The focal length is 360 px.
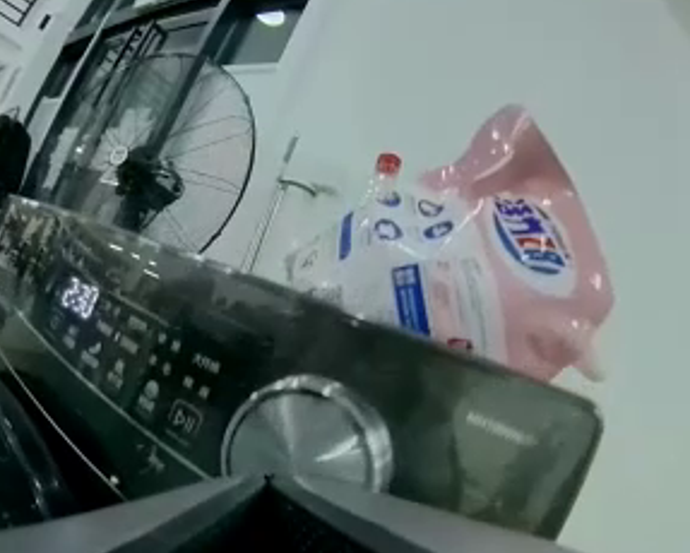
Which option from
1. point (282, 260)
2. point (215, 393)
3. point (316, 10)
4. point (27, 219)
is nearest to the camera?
point (215, 393)

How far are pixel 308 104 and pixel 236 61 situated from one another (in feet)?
3.87

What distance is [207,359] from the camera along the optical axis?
157mm

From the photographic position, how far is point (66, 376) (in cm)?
17.8

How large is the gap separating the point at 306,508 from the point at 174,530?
33mm

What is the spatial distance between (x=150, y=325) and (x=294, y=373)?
0.283ft

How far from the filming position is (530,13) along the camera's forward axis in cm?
98.2

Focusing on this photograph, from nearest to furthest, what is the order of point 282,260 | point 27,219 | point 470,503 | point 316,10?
point 470,503
point 27,219
point 282,260
point 316,10

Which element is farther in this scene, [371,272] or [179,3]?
[179,3]

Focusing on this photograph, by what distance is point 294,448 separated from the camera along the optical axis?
0.12 metres

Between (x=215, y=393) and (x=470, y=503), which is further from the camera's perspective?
(x=215, y=393)

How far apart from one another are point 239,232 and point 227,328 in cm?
97.8

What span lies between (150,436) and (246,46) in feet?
7.76

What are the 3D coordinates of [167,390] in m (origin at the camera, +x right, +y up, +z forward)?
(-0.086, -0.056, 0.157)

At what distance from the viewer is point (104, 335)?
0.18 m

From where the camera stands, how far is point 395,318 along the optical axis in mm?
240

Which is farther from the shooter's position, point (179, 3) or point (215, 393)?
point (179, 3)

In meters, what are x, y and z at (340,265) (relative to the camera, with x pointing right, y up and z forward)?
(-0.003, 0.008, 0.263)

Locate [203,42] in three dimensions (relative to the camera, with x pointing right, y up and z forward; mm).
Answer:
(-791, 1424, 1867)

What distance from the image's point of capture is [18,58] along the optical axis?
2733 millimetres

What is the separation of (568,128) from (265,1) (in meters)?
1.99

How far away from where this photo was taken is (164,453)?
0.15 meters

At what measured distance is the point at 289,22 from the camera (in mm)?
1871
